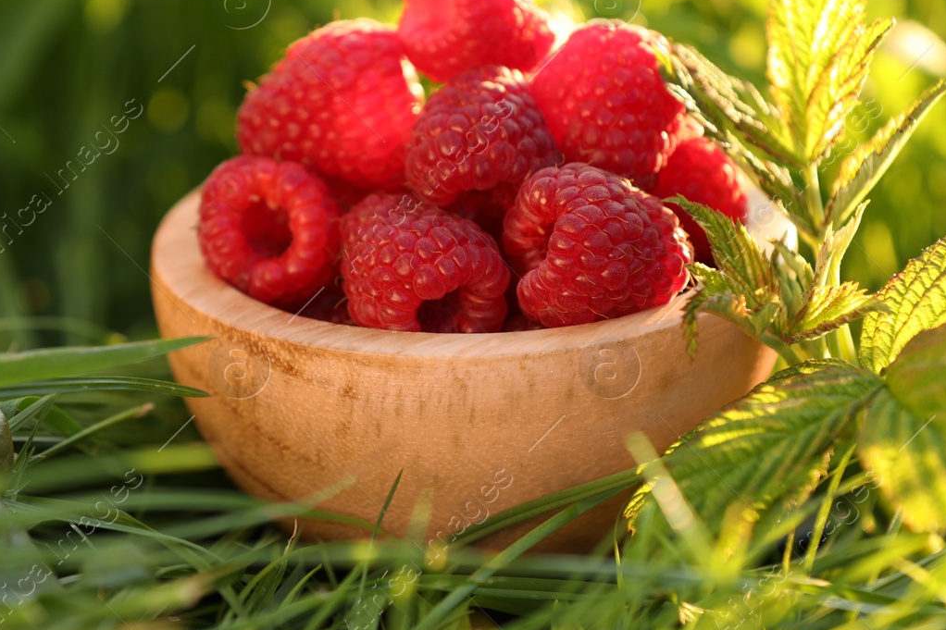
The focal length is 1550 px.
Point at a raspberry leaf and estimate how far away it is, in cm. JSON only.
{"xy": [822, 30], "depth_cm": 19.9}
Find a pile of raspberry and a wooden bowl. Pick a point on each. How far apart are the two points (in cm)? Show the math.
Pile of raspberry: pixel (466, 166), depth ≈ 20.6 cm
Wooden bowl: pixel (437, 400), depth ≈ 19.4 cm
Difference across the image ≈ 2.9 cm
Depth difference = 20.6 - 19.4 = 1.2 cm
Total distance = sqrt(difference across the image^2 + depth difference^2) = sqrt(2.9^2 + 1.2^2) = 3.1 cm
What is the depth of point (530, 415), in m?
0.194
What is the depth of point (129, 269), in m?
0.306
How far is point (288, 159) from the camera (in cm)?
22.8
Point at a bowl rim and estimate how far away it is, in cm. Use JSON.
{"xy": [370, 341], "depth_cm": 19.8}
